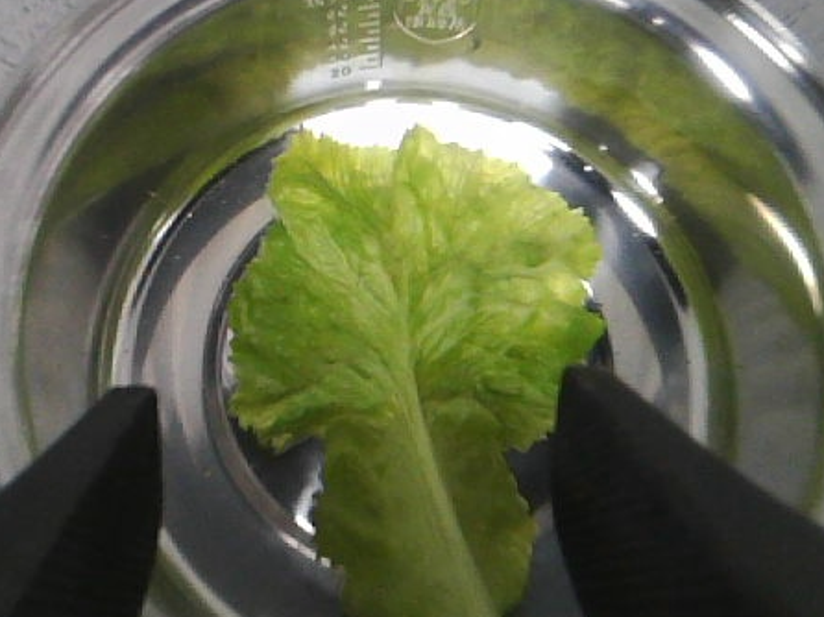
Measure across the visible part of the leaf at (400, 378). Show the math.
Actual span ≈ 14.9 cm
Endpoints: (345, 609), (457, 146)
Span in pixels = √((457 − 345)² + (609 − 146)²) = 476 px
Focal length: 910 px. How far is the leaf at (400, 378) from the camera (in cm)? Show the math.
Distance = focal length × actual span / span in pixels = 910 × 14.9 / 476 = 28.5 cm
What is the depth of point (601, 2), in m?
0.27
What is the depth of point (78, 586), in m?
0.09
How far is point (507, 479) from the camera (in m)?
0.25
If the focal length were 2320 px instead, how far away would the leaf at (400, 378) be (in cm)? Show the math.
Distance = focal length × actual span / span in pixels = 2320 × 14.9 / 476 = 72.6 cm
